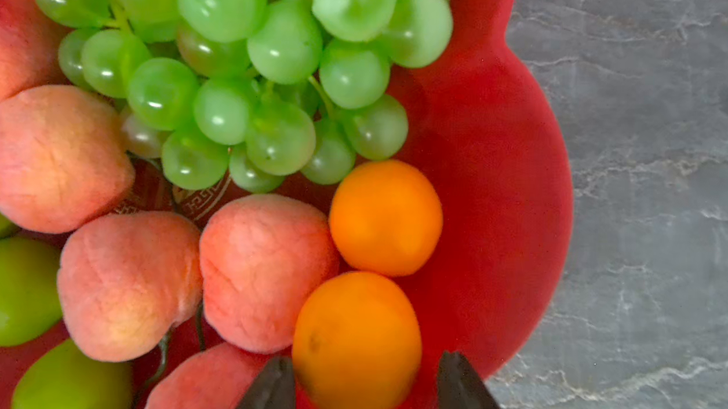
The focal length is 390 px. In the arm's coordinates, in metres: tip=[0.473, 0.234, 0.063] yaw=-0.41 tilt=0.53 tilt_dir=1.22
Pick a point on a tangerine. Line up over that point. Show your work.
Tangerine: pixel (357, 324)
Spot straight below the gripper: (367, 376)
Error right in the image ≈ -0.002 m
Error up in the image ≈ 0.013 m
Image right, in the arm's axes = (cos(yaw), sin(yaw)) = (cos(-0.41), sin(-0.41)) = (0.917, -0.399)
Image up, in the arm's axes = (-sin(yaw), cos(yaw)) = (0.399, 0.917)
Move = error right * image right + error up * image up = -0.002 * (0.917, -0.399) + 0.013 * (0.399, 0.917) = (0.003, 0.013) m
New position = tip + move = (0.473, 0.234) + (0.003, 0.013) = (0.476, 0.247) m
Length of the move = sqrt(0.003^2 + 0.013^2) = 0.013 m
Lined up before the move (within 0.02 m)? 0.013 < 0.02, so yes
